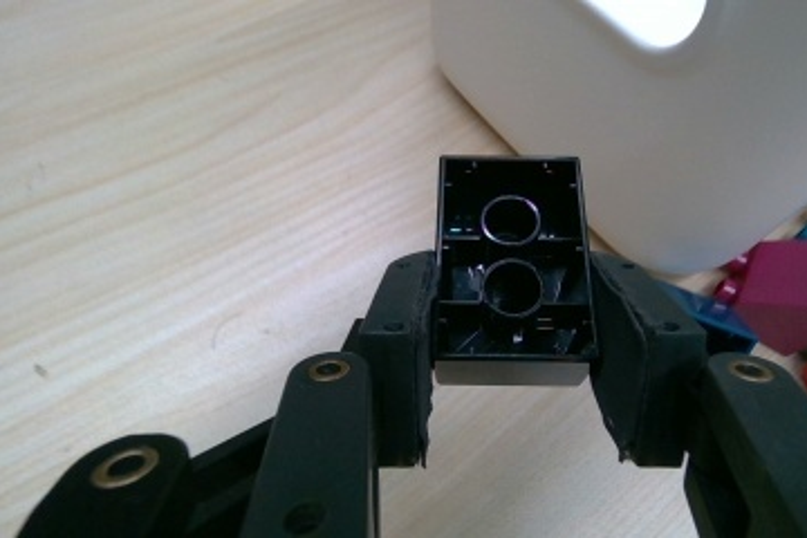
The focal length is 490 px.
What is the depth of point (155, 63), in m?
0.223
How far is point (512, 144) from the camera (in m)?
0.202
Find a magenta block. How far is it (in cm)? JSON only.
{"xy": [790, 285], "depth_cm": 16.6}
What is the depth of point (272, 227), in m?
0.187
